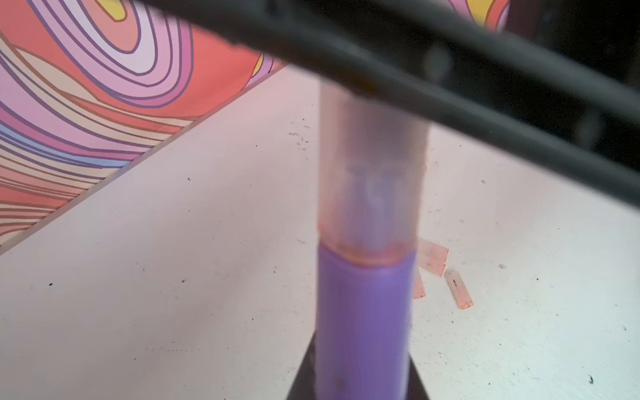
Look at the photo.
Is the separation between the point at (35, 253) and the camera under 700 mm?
Yes
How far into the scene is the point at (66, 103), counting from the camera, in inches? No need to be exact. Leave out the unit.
19
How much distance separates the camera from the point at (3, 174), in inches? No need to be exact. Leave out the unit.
19
